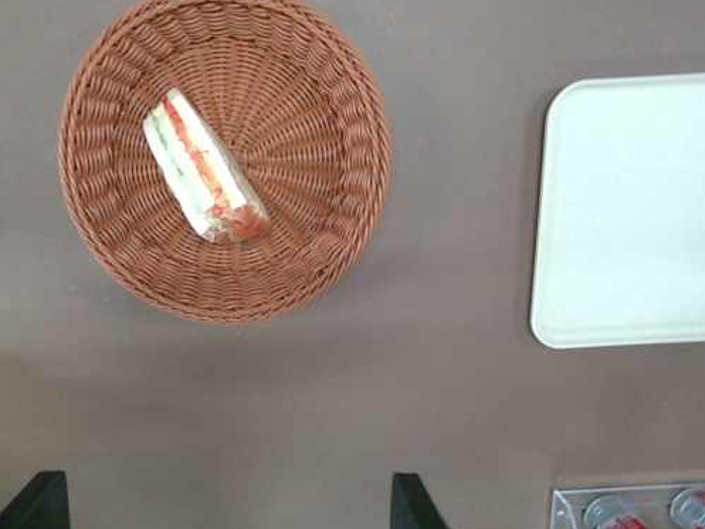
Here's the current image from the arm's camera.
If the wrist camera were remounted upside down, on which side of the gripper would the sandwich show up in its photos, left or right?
Right
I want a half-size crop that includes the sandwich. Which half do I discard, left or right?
Right
